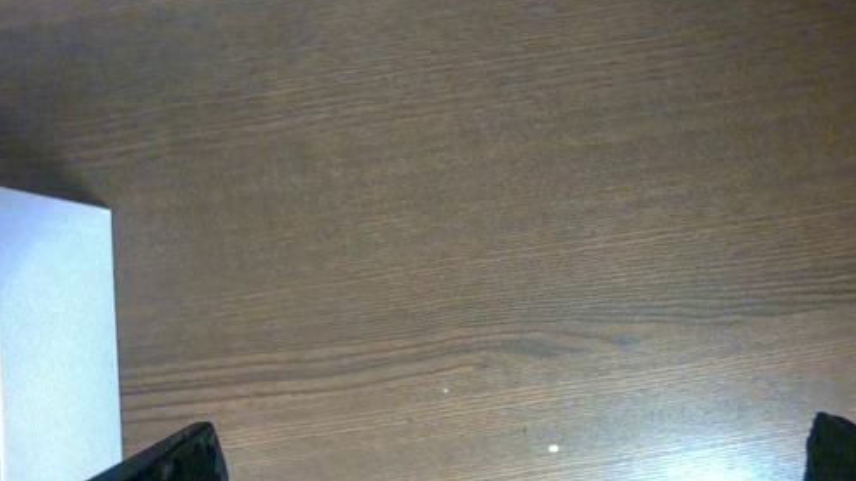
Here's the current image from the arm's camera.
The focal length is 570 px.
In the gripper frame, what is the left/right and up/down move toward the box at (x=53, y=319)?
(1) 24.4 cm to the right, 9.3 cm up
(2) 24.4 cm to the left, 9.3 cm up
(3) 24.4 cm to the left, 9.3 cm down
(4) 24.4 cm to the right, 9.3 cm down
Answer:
(3) 24.4 cm to the left, 9.3 cm down
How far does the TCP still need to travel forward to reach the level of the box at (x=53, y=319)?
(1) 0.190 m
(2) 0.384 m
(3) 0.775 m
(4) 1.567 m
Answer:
(1) 0.190 m
